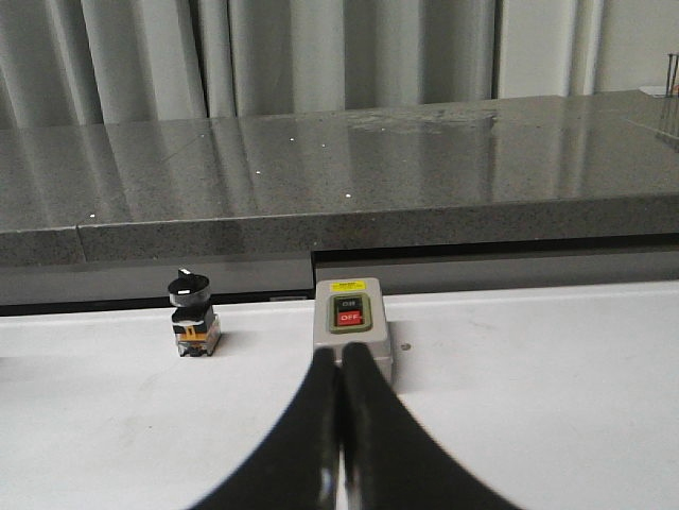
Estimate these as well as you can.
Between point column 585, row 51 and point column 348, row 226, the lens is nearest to point column 348, row 226.
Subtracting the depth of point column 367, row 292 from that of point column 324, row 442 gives -37.0 cm.
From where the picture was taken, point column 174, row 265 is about 53.6 cm away.
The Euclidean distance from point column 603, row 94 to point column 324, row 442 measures 113.0 cm.
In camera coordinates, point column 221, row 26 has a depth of 102.6 cm.
